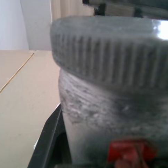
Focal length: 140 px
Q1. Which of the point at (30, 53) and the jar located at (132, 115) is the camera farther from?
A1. The point at (30, 53)

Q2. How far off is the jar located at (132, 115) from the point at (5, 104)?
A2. 33.0 cm

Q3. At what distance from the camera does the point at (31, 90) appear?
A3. 37.2 cm

